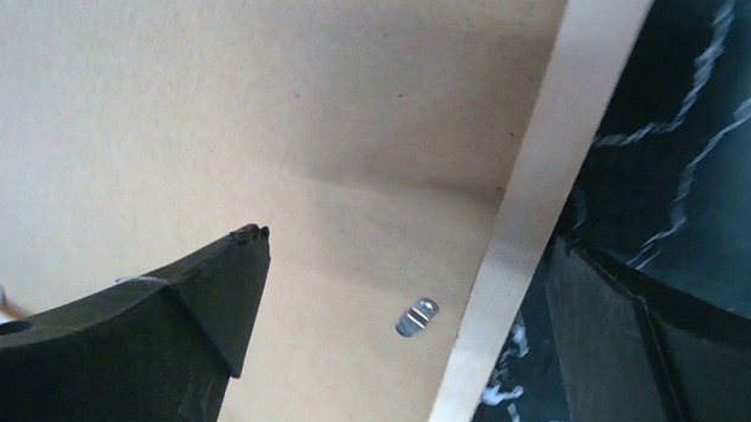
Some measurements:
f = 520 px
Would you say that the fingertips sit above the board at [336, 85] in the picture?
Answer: no
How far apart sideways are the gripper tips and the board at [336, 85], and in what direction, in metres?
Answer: left: 0.019 m
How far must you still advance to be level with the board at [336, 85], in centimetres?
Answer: 4.0 cm
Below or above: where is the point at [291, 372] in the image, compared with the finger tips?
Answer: below
